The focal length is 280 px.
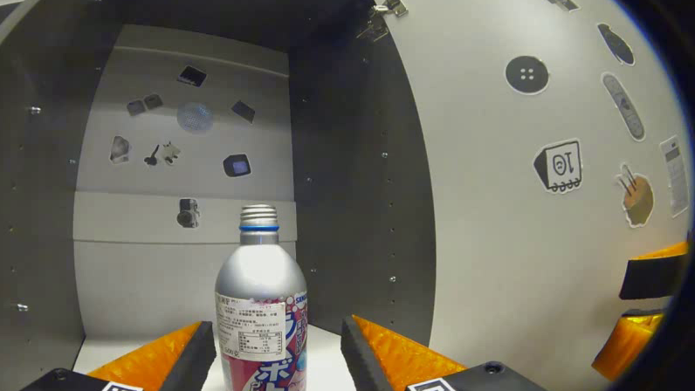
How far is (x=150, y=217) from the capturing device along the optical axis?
0.314 meters

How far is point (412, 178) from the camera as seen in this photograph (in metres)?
0.301

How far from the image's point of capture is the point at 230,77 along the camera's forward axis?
45.3 centimetres

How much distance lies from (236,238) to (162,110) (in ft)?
0.882

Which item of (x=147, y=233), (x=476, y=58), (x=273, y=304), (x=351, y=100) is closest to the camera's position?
(x=273, y=304)

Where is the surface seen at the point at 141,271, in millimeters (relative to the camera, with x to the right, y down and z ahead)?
(-275, 124, 292)

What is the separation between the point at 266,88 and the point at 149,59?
0.789ft

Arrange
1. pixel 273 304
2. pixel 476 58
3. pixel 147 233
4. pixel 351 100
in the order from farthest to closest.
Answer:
pixel 351 100 > pixel 147 233 > pixel 476 58 > pixel 273 304

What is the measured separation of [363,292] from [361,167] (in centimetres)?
18.3

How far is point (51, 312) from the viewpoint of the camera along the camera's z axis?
0.123m

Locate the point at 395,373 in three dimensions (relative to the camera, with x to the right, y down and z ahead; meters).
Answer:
(0.026, 0.082, 0.093)

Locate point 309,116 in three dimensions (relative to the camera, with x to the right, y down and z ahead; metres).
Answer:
(-0.061, -0.156, 0.464)

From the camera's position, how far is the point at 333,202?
0.400 metres

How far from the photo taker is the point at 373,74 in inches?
13.76

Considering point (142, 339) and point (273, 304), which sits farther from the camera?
point (142, 339)

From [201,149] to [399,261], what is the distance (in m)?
0.346

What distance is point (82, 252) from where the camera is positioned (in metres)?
0.236

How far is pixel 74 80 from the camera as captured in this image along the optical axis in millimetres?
177

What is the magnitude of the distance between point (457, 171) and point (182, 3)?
0.514 metres

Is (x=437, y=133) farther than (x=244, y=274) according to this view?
Yes

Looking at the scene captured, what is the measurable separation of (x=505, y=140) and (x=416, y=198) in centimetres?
11.7

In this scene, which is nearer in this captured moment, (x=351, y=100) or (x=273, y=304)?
(x=273, y=304)

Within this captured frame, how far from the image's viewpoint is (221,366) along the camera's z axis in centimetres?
23.9
